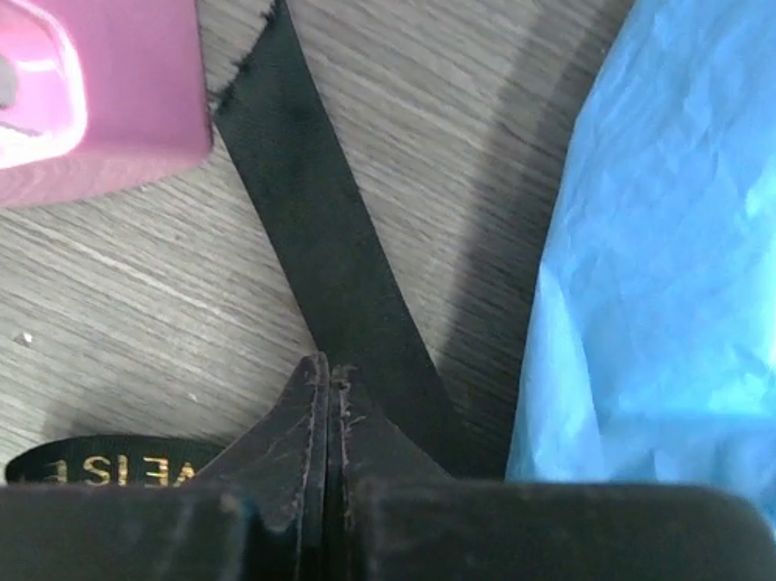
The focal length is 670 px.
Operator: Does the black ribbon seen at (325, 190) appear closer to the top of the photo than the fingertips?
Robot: yes
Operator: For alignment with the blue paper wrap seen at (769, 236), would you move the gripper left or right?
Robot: right
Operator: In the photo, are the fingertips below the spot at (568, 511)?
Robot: no
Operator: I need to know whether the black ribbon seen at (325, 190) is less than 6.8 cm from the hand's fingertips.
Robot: yes
